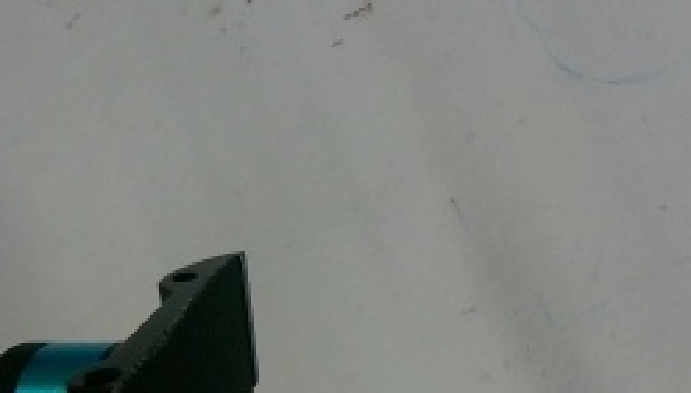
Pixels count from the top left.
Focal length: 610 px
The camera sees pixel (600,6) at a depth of 244 mm.
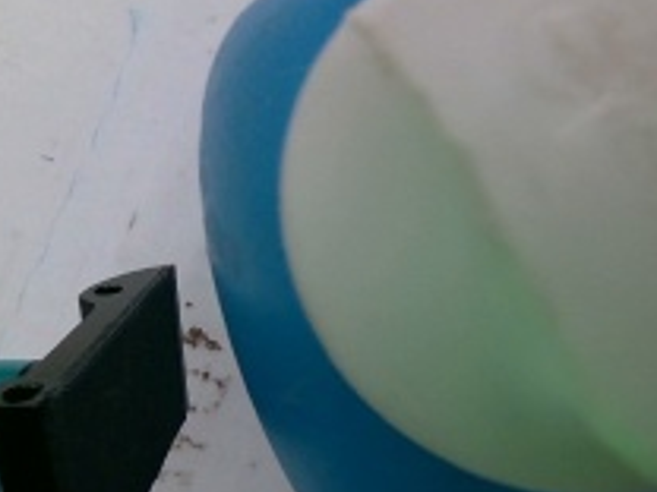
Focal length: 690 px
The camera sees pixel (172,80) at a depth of 251 mm.
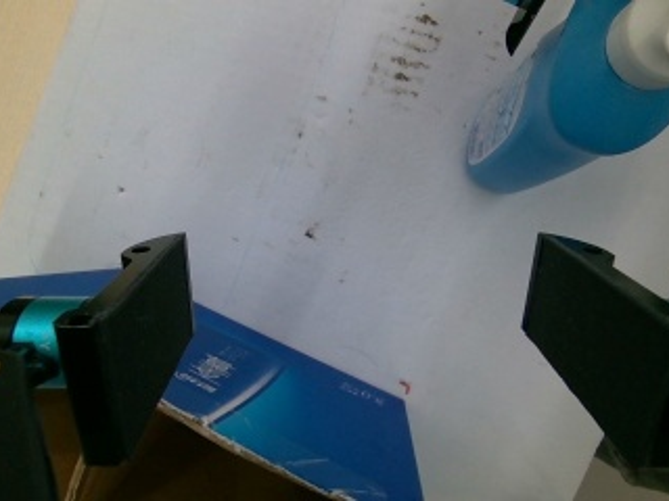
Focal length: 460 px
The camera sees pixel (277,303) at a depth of 348 mm.
